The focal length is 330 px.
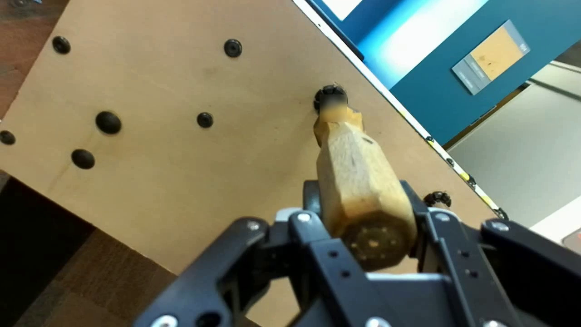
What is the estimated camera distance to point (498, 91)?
6.757 feet

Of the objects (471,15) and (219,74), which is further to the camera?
(471,15)

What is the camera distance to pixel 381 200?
0.125 metres

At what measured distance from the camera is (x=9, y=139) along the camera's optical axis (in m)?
0.301

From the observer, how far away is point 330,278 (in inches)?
3.40

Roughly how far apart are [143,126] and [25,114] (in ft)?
0.331

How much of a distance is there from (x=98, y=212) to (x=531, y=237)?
0.362 metres

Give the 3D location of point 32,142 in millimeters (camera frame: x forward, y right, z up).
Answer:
(303, -237, 20)

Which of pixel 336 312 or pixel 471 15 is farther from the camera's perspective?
pixel 471 15

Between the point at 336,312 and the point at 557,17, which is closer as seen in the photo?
the point at 336,312

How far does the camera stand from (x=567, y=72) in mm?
4267

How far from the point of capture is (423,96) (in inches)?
83.82

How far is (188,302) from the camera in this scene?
8.4 cm

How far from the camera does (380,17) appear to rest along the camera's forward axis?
372.8 cm

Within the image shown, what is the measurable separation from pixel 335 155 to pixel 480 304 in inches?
3.82

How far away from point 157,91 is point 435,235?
0.249 meters

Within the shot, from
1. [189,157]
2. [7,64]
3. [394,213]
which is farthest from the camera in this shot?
[7,64]

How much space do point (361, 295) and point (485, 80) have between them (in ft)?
7.638

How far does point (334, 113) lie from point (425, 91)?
6.907ft

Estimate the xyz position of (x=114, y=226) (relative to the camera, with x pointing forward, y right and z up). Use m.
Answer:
(0.350, -0.188, -0.065)

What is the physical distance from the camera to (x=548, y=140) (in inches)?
155.14

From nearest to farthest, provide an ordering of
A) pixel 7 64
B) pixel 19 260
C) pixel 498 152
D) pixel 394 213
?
pixel 394 213 < pixel 19 260 < pixel 7 64 < pixel 498 152

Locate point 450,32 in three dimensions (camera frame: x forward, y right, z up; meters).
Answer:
(1.937, 0.914, 0.766)
